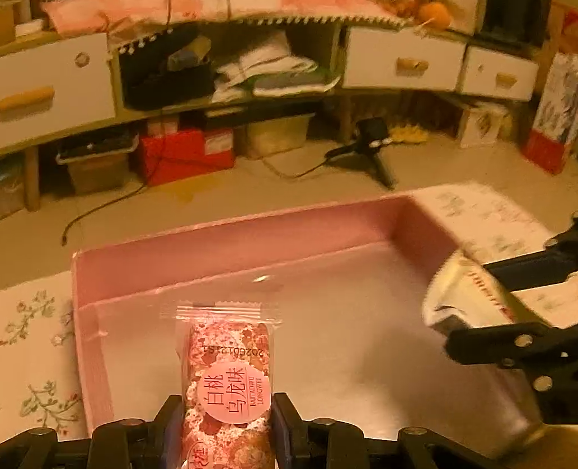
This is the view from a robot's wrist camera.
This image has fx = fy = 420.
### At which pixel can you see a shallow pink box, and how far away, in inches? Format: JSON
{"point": [230, 254], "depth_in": 10.9}

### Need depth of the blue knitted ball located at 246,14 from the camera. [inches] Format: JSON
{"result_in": null}

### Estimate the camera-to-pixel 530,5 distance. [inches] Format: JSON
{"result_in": 45.5}

